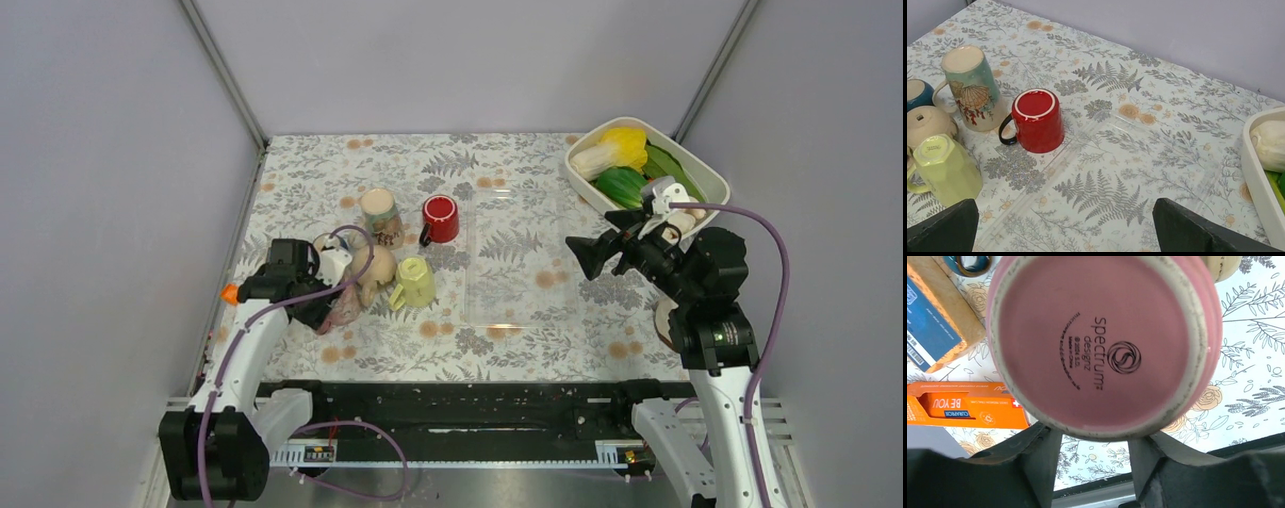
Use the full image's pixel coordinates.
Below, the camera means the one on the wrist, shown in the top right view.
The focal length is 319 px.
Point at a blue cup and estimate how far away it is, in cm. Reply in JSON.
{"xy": [908, 97], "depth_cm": 60.7}
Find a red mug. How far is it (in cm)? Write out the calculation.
Position in the image: (1039, 119)
Endpoints: (1026, 150), (1045, 89)
Span in the image = √((1045 − 1026)² + (150 − 89)²) = 64 px
Physical span ≈ 11.2 cm
Distance = focal length × physical span / span in the image = 319 × 11.2 / 64 = 55.8 cm
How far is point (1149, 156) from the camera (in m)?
0.565
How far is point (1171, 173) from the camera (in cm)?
54.2
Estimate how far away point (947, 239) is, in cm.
11.3
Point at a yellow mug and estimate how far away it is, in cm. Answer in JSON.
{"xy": [945, 169], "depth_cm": 46.4}
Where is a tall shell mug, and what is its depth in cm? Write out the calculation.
Position in the image: (969, 77)
Endpoints: (947, 53), (982, 131)
Span in the image = √((982 − 947)² + (131 − 53)²) = 85 px
Physical span ≈ 15.1 cm
Distance = focal length × physical span / span in the image = 319 × 15.1 / 85 = 56.7 cm
